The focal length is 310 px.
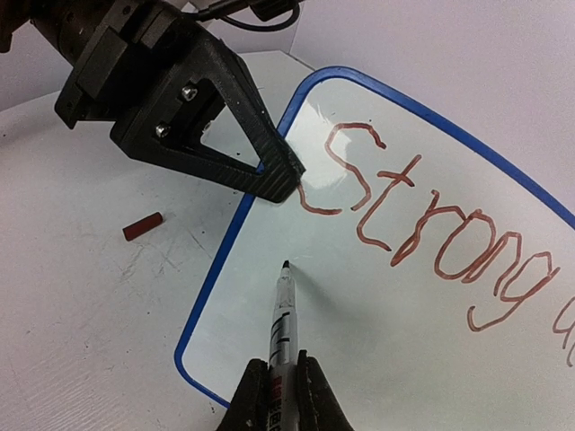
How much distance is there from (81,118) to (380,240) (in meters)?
0.14

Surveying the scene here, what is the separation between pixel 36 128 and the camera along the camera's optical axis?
32.2 cm

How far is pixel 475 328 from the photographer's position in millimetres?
129

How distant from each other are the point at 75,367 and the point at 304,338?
178mm

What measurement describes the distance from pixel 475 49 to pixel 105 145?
596mm

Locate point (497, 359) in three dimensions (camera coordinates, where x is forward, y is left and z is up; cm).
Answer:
(12.7, -11.8, -7.7)

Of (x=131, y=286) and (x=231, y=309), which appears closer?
(x=231, y=309)

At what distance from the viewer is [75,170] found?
299 millimetres

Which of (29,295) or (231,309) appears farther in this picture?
(29,295)

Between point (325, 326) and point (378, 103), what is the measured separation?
0.11 metres

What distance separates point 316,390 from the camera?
0.237ft

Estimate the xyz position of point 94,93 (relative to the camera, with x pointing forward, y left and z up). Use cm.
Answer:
(10.0, 7.2, 4.8)

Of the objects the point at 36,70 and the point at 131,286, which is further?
the point at 36,70

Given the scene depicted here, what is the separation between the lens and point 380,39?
21.18 inches

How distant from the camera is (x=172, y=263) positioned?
0.26 m

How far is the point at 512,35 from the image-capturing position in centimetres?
34.8

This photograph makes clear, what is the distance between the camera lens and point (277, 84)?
1.777 feet
